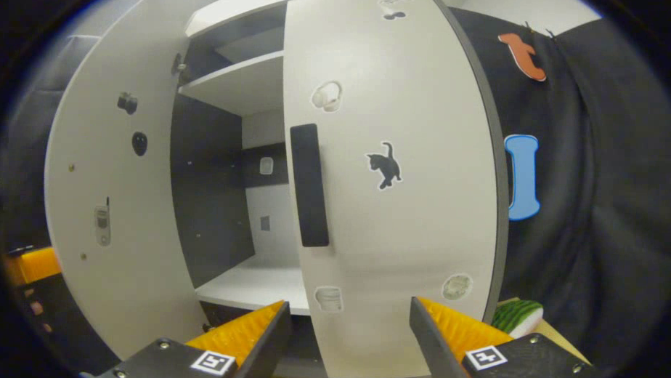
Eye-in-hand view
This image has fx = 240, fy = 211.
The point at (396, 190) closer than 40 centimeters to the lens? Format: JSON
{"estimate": true}

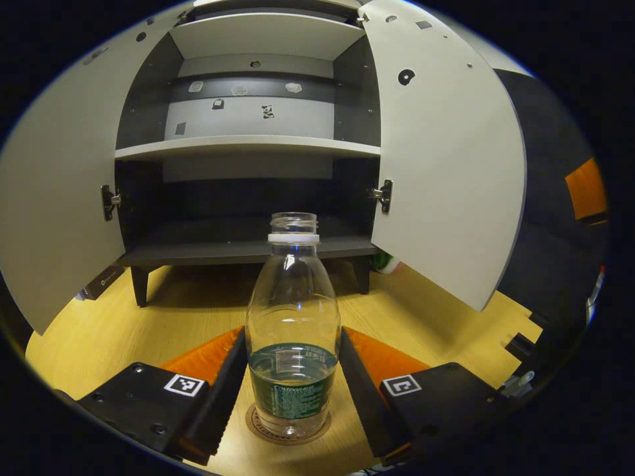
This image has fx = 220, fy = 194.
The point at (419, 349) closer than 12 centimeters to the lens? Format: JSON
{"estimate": false}

